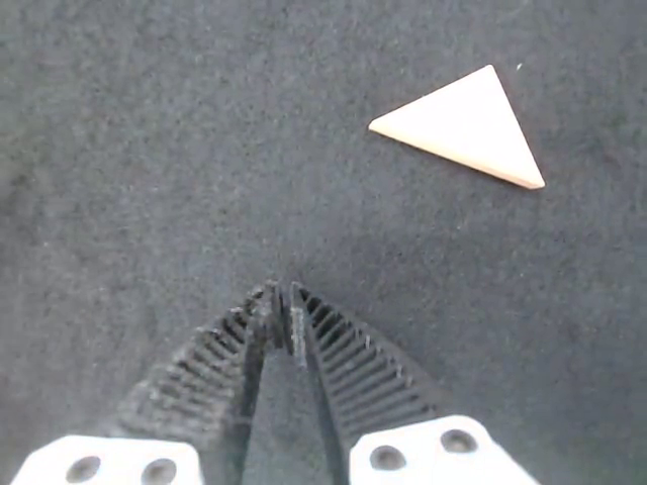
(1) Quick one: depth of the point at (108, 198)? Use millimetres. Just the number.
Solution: 128
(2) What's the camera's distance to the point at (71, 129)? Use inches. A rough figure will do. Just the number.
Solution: 5
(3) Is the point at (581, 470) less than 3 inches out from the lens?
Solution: no
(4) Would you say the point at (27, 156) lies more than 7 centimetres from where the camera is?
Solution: yes
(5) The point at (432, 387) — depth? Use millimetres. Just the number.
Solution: 91
